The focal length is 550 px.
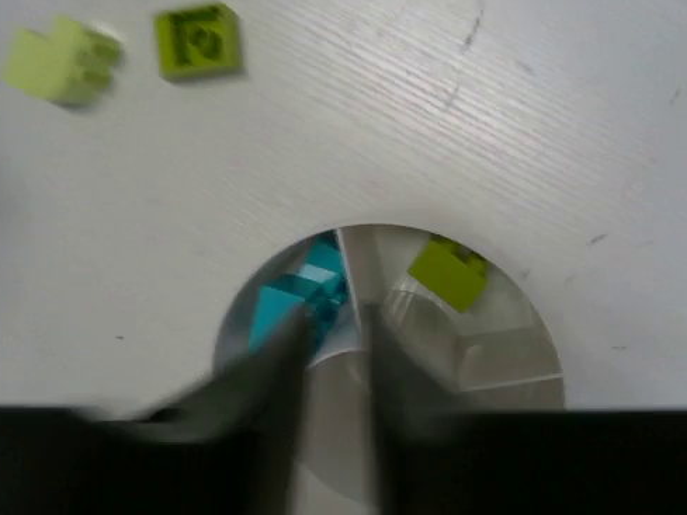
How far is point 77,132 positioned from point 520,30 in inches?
10.34

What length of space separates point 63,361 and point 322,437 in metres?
0.235

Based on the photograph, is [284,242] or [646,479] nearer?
[646,479]

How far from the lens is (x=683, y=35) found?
0.262 meters

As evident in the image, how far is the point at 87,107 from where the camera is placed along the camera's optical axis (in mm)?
334

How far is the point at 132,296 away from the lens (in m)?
0.348

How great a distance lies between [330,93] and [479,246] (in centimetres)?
11.7

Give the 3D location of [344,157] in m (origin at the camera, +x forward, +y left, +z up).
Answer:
(0.306, -0.001, 0.055)

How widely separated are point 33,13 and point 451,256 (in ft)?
0.949

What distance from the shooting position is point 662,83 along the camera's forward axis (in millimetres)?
267

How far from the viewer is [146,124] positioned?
1.074 ft

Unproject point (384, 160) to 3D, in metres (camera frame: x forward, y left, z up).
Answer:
(0.302, -0.023, 0.053)

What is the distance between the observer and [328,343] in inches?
8.45

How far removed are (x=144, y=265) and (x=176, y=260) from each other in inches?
0.88

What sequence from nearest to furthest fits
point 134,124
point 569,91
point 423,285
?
point 423,285, point 569,91, point 134,124

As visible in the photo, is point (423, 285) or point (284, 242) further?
point (284, 242)

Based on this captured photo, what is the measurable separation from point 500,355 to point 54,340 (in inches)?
11.35

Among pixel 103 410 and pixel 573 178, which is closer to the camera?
pixel 573 178

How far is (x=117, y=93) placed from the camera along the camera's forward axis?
1.077 feet

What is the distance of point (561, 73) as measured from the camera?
0.276m

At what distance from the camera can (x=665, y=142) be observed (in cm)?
27.1

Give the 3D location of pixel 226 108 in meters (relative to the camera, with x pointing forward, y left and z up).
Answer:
(0.316, 0.066, 0.085)

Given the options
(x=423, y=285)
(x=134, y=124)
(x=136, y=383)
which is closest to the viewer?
(x=423, y=285)
